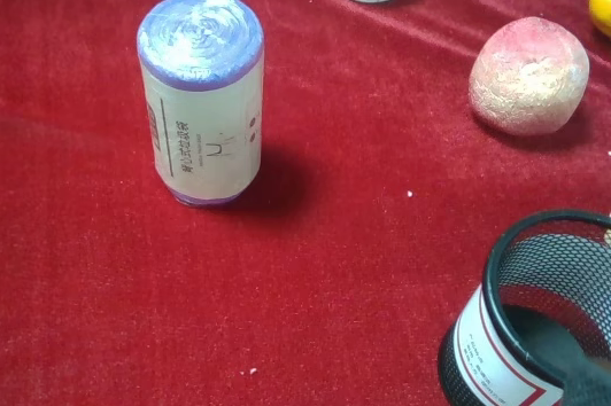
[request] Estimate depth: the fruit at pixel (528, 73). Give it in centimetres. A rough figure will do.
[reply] about 43 centimetres
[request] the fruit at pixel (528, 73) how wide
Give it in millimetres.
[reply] about 68 millimetres
